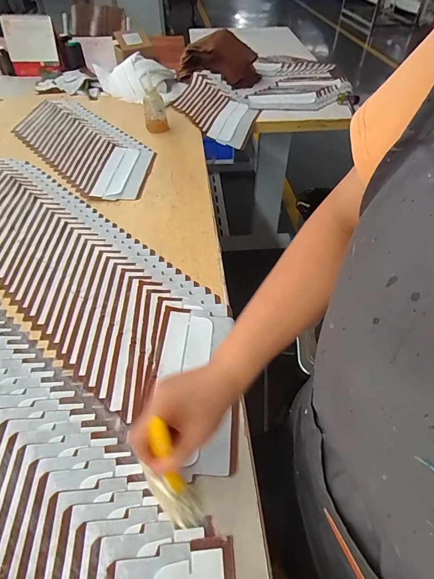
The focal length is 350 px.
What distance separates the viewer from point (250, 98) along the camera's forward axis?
1130 millimetres

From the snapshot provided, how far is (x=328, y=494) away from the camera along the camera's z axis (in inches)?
12.93

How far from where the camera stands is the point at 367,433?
0.597 ft

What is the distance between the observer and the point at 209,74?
1.170 meters

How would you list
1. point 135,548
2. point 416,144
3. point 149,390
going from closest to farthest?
point 416,144 < point 135,548 < point 149,390

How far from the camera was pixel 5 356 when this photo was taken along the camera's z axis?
1.688 feet

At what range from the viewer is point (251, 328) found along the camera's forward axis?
0.341 m

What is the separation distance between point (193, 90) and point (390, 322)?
1.228 metres

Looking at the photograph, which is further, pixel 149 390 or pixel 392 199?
pixel 149 390

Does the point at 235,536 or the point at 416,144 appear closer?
the point at 416,144

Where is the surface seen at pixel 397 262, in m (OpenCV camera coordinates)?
(0.094, -0.014, 0.178)

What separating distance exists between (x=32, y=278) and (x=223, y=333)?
362 mm

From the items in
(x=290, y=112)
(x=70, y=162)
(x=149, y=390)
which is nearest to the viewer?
(x=149, y=390)

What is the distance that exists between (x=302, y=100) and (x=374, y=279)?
112.1 cm

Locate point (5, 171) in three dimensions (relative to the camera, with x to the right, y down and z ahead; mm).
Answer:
(-510, -285, 835)

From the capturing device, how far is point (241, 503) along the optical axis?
1.300ft

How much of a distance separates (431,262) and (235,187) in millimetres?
1902

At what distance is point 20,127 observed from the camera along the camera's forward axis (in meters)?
0.975

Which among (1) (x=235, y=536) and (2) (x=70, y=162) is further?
(2) (x=70, y=162)

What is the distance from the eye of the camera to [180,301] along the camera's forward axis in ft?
1.900

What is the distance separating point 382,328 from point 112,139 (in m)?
0.964

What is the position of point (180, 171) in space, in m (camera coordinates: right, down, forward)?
(-0.091, -0.295, 0.860)

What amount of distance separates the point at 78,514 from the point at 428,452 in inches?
14.95
